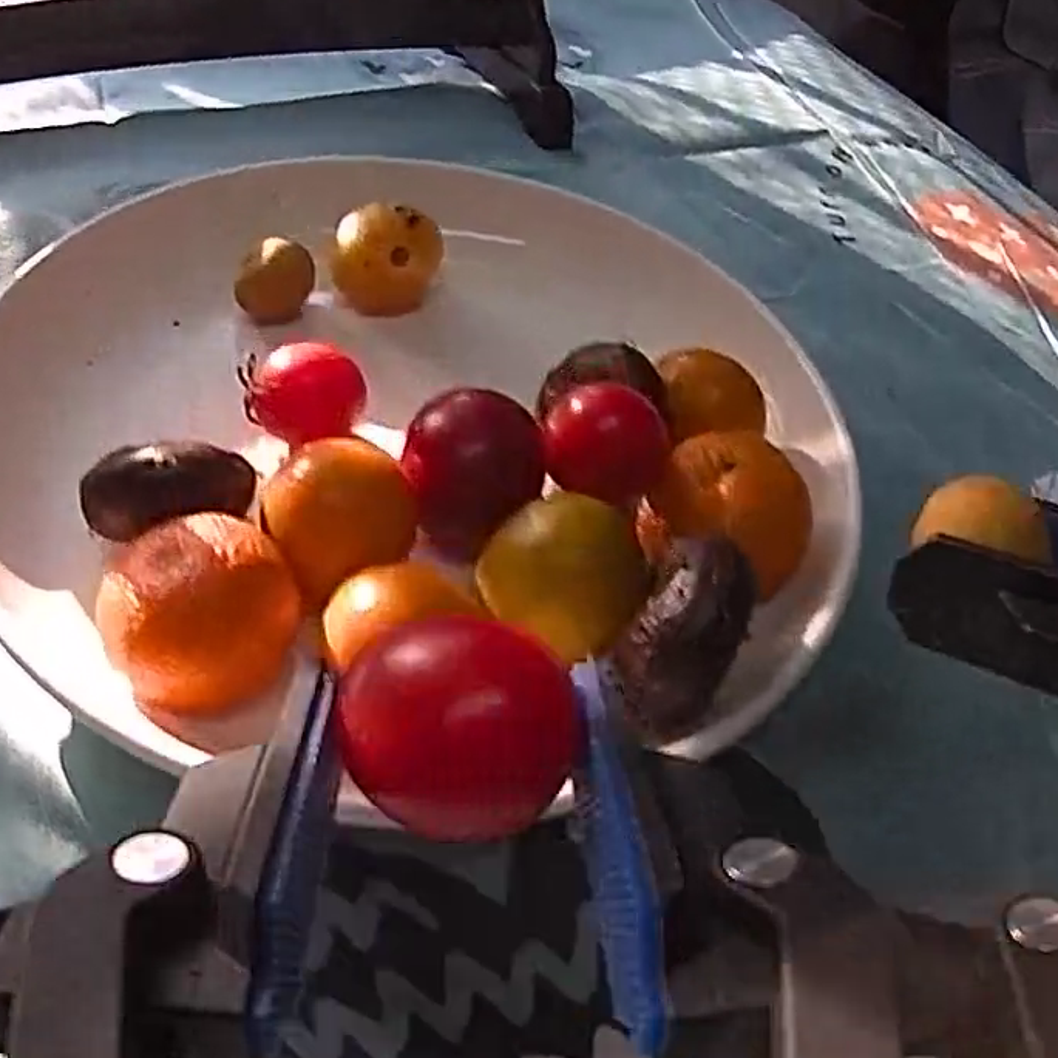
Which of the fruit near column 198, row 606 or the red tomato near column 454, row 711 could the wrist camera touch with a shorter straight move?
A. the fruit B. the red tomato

B

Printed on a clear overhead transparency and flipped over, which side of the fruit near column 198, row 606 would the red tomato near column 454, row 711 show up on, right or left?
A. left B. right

A

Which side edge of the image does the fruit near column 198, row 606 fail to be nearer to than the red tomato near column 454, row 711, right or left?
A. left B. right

B

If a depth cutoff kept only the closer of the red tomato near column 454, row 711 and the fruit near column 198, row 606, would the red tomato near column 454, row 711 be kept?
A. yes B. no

A

